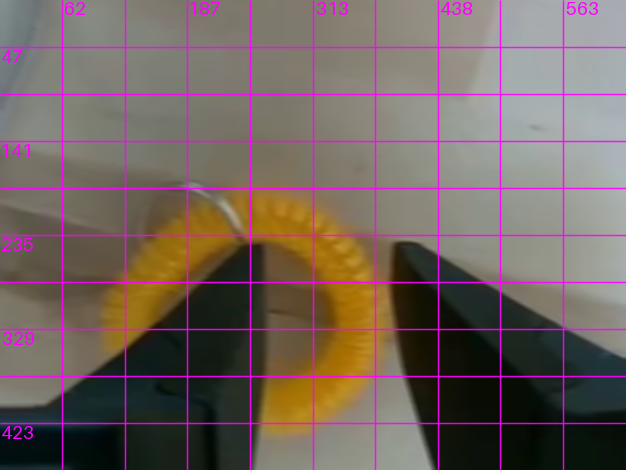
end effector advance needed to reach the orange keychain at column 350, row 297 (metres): 0.012
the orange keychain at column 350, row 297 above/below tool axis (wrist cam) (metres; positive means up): -0.012
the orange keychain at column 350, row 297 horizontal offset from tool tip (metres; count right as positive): 0.003
